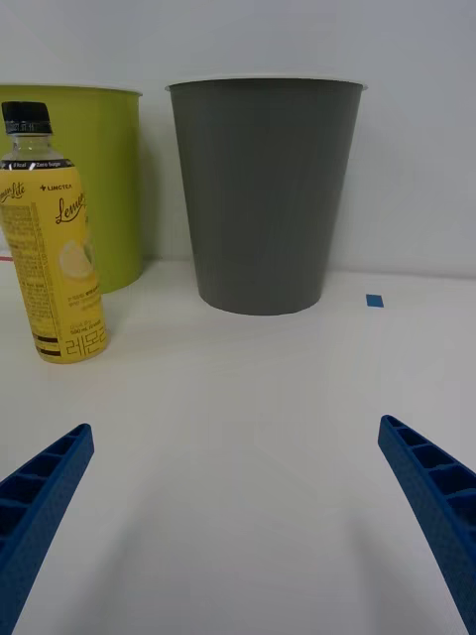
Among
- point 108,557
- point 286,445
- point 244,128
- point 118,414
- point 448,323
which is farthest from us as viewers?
point 448,323

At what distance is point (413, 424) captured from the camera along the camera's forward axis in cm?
27.9

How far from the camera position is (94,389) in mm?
313

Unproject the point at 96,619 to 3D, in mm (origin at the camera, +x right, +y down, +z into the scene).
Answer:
(-60, 130, 166)

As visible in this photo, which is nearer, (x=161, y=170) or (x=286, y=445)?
(x=286, y=445)

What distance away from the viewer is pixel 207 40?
1.574 feet

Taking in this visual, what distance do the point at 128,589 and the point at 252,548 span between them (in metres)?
0.061

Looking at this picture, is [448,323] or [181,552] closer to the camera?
[181,552]

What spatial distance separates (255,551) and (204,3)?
1.864 ft

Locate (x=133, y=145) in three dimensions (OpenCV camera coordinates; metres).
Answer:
(-0.125, -0.210, 0.468)

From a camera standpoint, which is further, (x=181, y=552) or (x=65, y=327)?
(x=65, y=327)

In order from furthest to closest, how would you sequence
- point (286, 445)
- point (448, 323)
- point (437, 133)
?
point (437, 133) > point (448, 323) > point (286, 445)

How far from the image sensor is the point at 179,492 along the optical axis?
22.6 centimetres

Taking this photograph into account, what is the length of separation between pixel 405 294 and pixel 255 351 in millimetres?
246

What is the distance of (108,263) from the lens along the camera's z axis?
486 millimetres

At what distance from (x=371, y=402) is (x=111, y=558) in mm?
207

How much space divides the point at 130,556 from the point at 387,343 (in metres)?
0.293

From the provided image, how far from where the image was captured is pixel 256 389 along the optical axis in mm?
316

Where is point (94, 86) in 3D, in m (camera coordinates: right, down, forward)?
(-0.144, -0.235, 0.391)

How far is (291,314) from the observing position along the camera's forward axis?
1.454 feet

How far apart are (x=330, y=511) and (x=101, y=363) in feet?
0.750

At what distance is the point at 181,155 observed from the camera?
405 mm

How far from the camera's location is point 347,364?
1.145 ft
